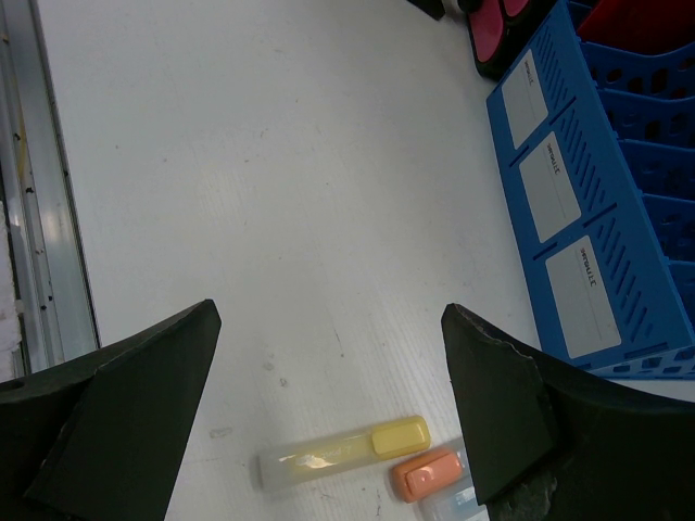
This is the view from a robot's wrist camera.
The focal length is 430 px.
**Say the depth of the yellow highlighter at (348, 447). Tell me briefly.**
Approximately 284 millimeters.

**Say the depth of the orange highlighter at (426, 473). Tell me briefly.**
Approximately 282 millimeters.

**How long is it, the yellow highlighter at (348, 447)? Tell me briefly.**
About 117 millimeters.

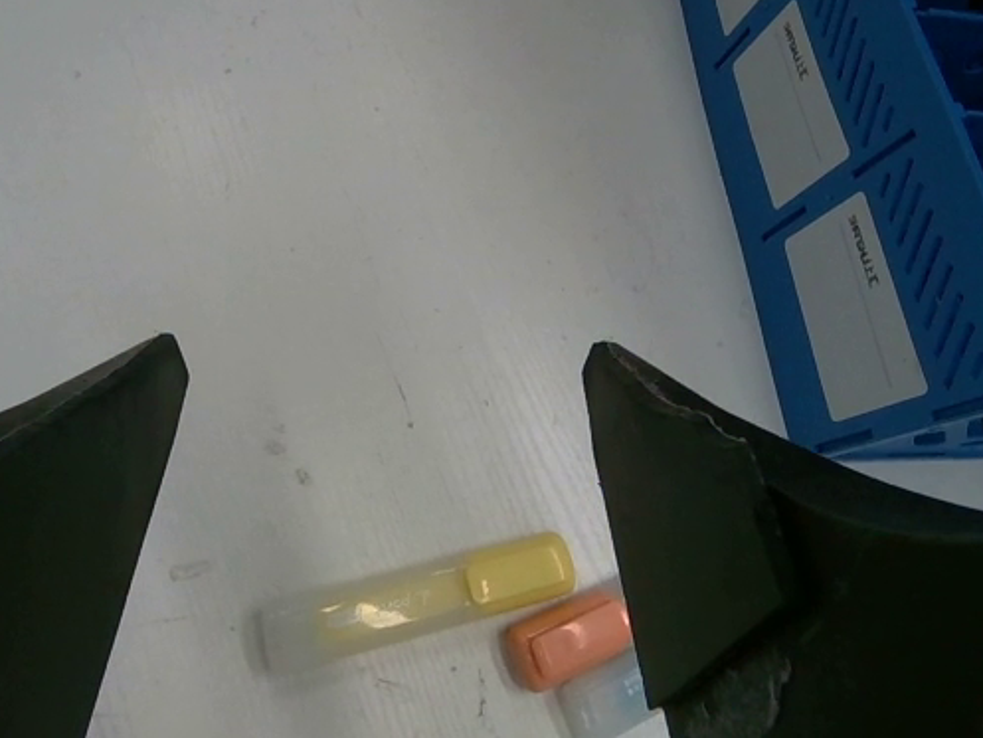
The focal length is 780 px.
**Say the depth of the yellow highlighter at (416, 604). Tell me briefly.**
Approximately 278 millimeters.

**Say the depth of the orange highlighter at (570, 640). Tell me briefly.**
Approximately 280 millimeters.

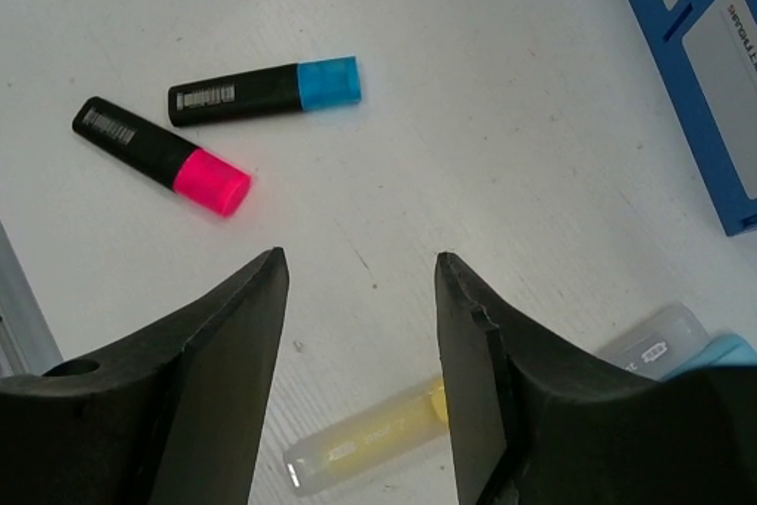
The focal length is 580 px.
**Say the depth of the blue file rack. Tell me briefly.**
Approximately 246 millimeters.

**Say the depth of the pale yellow highlighter at (362, 442). Tell me briefly.**
Approximately 266 millimeters.

